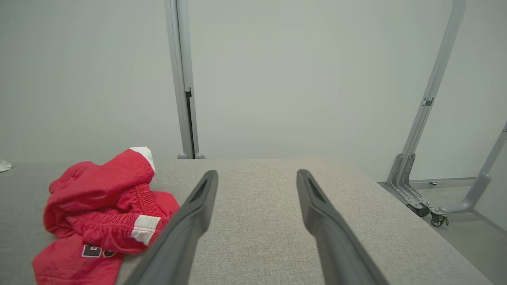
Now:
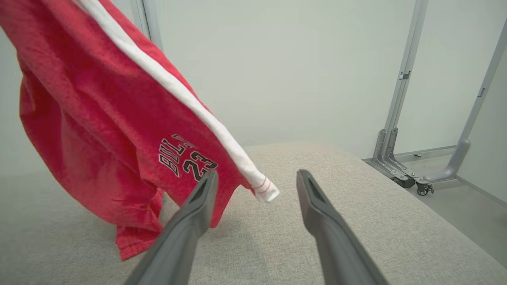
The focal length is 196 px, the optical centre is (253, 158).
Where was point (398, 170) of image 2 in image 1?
[413, 197]
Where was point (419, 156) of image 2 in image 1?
[434, 185]
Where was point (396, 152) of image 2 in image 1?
[411, 178]
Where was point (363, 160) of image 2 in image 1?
[378, 182]
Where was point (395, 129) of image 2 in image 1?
[413, 154]
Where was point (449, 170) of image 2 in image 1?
[466, 203]
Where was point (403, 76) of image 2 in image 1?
[426, 103]
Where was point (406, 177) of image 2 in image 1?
[421, 206]
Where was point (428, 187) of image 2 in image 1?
[443, 219]
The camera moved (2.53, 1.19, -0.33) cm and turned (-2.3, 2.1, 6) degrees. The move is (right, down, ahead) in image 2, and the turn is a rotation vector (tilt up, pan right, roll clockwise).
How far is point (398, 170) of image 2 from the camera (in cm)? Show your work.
Match in image 1: (413, 197)
Lens distortion: small
Without the rotation = (413, 197) rotated by (2.3, -2.1, -6) degrees = (403, 172)
Shift in x = 403 - 398 = 5 px, too small to triangulate
Depth by eye ~ 93.6 cm
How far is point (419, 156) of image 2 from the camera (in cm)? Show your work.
Match in image 1: (434, 185)
Lens distortion: too large to triangulate
Depth by eye ~ 108.5 cm
